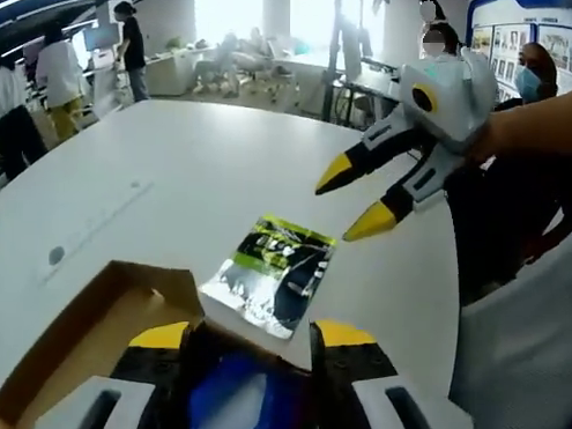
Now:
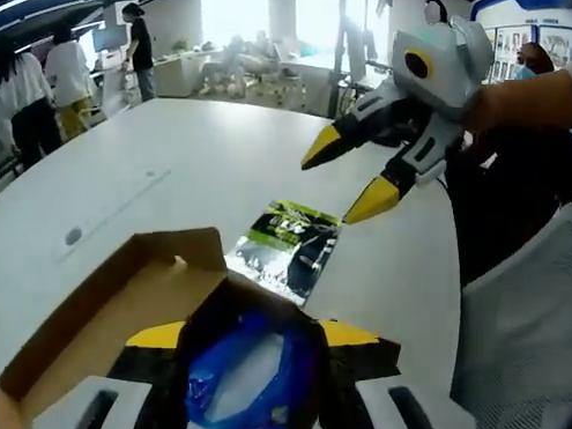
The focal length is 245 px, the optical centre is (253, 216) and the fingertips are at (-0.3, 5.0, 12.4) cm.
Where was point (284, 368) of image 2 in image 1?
[264, 421]
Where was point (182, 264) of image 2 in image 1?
[159, 297]
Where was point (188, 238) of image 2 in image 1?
[163, 276]
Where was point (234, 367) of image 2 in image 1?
[214, 411]
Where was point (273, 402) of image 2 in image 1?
out of view
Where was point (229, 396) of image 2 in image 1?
out of view
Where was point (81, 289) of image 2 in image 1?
[63, 316]
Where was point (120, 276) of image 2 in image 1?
[101, 304]
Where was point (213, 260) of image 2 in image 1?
[189, 302]
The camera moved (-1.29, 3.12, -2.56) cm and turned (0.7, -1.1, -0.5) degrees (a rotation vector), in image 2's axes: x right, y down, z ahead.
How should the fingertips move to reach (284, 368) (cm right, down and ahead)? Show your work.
Same point in image 1: (264, 421)
Lens distortion: too large to triangulate
Estimated depth ~ 14.8 cm
Right of the camera ~ 2.1 cm
Down from the camera ~ 10.7 cm
From the fingertips = (right, down, depth) - fingertips = (2.1, 10.7, 14.8) - (-0.3, 5.0, 12.4) = (2.4, 5.7, 2.4) cm
Between the fingers? no
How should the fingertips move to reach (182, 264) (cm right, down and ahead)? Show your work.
Same point in image 1: (159, 297)
Lens distortion: too large to triangulate
Estimated depth ~ 24.5 cm
Right of the camera ~ -7.5 cm
Down from the camera ~ 5.0 cm
From the fingertips = (right, down, depth) - fingertips = (-7.5, 5.0, 24.5) - (-0.3, 5.0, 12.4) = (-7.2, 0.0, 12.1) cm
Between the fingers? no
